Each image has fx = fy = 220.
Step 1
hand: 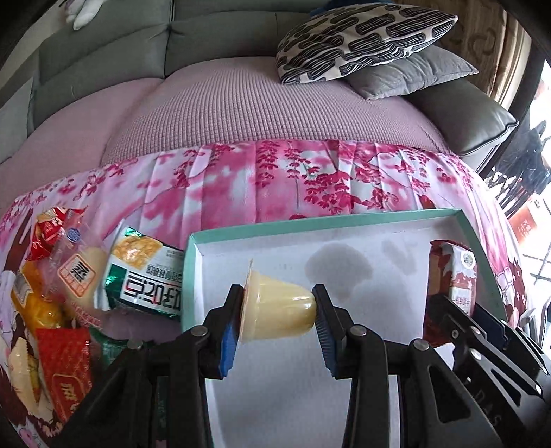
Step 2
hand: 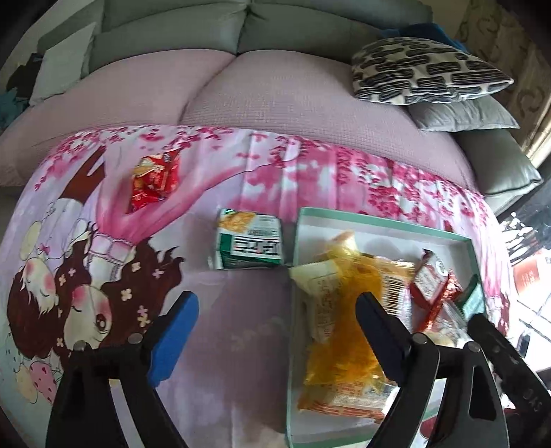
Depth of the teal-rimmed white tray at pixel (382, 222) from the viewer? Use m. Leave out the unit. 0.228
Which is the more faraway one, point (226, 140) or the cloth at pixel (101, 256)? point (226, 140)
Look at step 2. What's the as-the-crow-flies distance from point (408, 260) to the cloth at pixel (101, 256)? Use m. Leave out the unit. 0.369
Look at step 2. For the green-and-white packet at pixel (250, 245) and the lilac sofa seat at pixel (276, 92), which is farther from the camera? lilac sofa seat
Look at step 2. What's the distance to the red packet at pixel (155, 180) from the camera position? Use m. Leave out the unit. 0.192
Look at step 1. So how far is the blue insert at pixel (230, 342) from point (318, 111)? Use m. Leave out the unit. 0.349
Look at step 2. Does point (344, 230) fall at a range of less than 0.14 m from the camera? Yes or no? No.
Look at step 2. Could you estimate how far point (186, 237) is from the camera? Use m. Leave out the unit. 0.213
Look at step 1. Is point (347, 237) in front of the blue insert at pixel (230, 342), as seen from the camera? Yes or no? No.
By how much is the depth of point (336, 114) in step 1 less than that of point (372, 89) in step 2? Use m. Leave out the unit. 0.061
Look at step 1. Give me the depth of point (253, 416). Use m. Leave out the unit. 0.100
